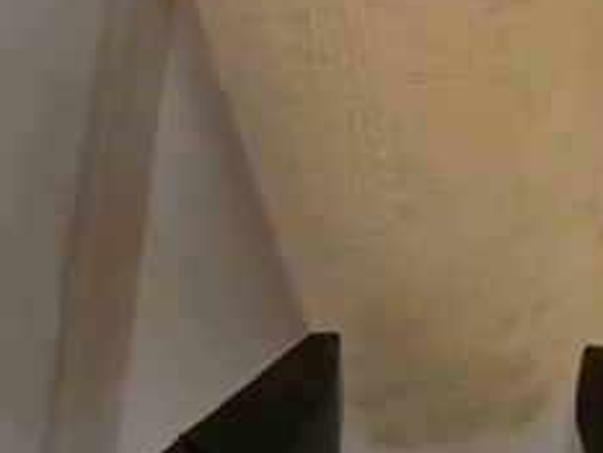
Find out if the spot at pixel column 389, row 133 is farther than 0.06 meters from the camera Yes
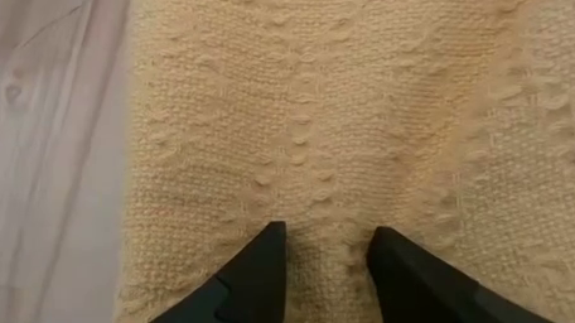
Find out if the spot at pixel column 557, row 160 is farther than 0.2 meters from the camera No
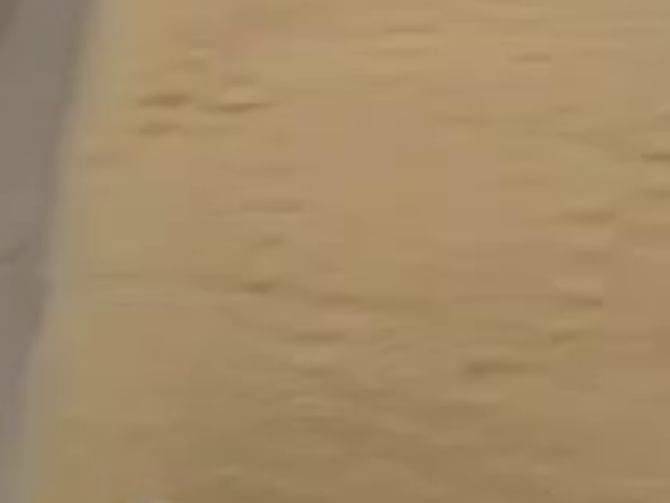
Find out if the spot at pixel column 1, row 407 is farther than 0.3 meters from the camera No
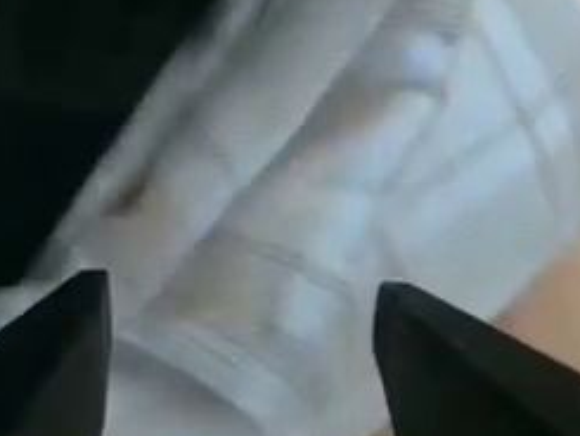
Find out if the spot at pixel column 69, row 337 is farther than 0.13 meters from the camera No
